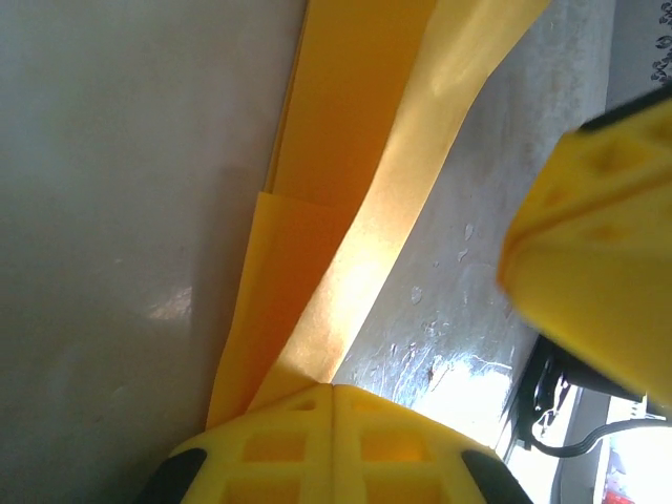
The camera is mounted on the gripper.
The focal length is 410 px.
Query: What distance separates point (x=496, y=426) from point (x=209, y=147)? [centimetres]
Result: 25.6
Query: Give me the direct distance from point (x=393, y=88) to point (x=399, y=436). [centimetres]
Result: 6.2
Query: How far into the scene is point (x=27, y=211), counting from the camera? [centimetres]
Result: 4.9
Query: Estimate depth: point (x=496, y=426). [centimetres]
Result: 25.4
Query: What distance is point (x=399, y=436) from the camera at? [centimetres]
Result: 7.1
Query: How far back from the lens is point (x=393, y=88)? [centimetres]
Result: 7.6
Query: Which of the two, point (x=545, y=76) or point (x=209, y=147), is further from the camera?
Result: point (x=545, y=76)
